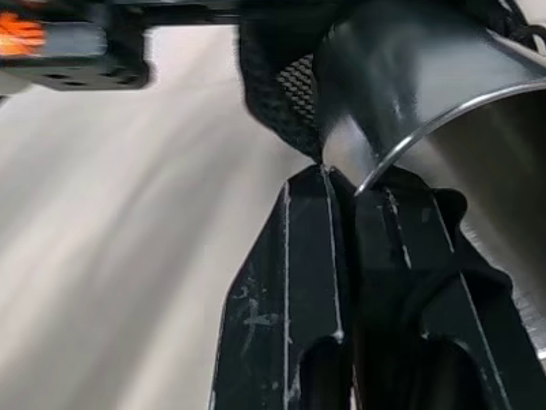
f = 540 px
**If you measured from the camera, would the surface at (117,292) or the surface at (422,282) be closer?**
The surface at (422,282).

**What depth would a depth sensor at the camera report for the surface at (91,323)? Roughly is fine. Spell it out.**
Twenty-three centimetres.

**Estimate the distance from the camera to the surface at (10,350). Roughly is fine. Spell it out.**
Twenty-four centimetres.

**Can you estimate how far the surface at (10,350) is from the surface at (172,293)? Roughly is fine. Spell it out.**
Eight centimetres.

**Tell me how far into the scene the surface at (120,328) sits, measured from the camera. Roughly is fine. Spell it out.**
Twenty-two centimetres.

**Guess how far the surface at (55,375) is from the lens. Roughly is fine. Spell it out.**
Twenty-two centimetres.

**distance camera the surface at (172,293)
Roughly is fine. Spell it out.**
Twenty-two centimetres.

